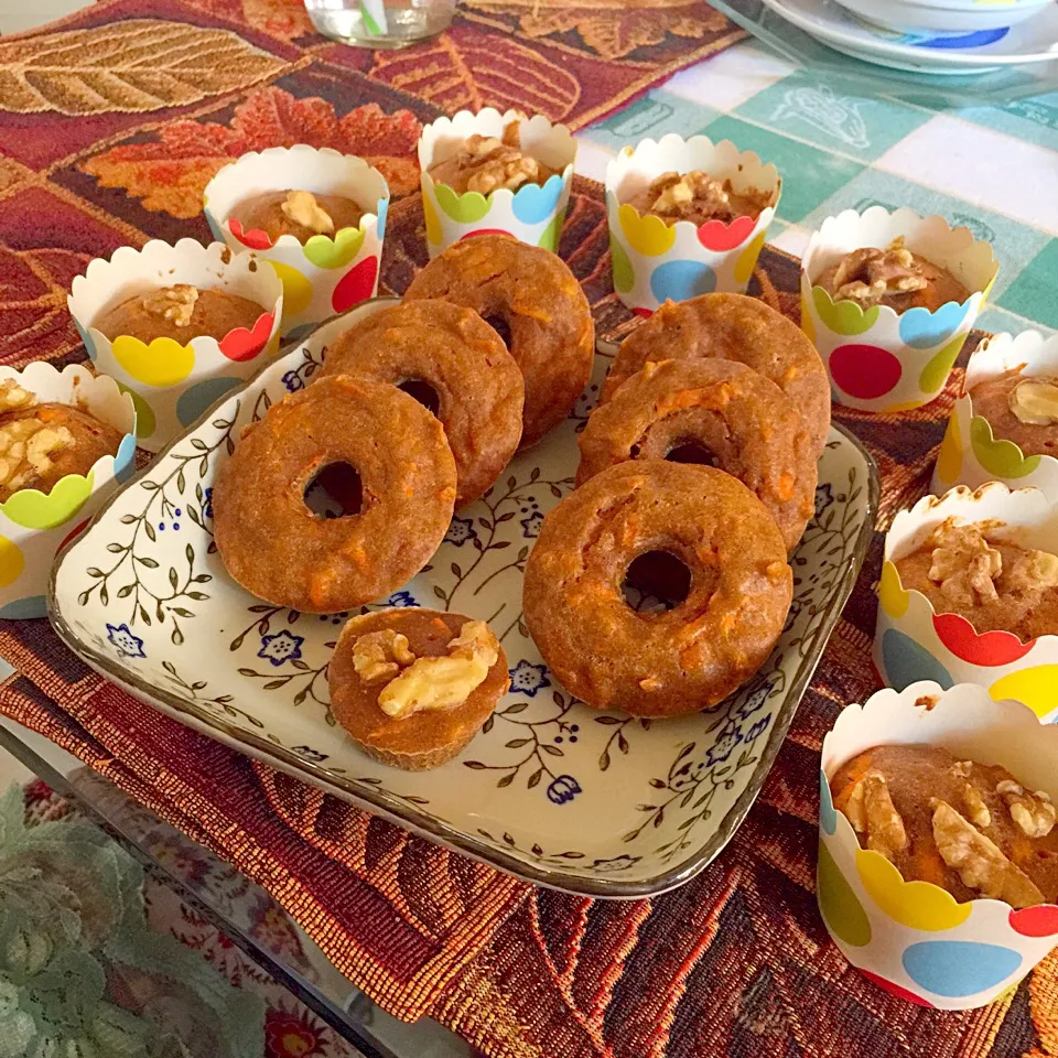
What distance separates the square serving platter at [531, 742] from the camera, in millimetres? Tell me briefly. The depth of the square serving platter at [531, 742] is 417 millimetres.
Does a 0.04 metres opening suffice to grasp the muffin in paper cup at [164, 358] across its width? No
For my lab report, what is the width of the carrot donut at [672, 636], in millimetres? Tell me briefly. To fit around the carrot donut at [672, 636], the fingers should spread 72 millimetres.
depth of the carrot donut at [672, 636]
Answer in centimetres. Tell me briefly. From the viewpoint of this photo, the carrot donut at [672, 636] is 40.4 centimetres away.
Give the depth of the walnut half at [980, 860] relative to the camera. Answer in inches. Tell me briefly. The walnut half at [980, 860] has a depth from the camera of 14.1 inches.
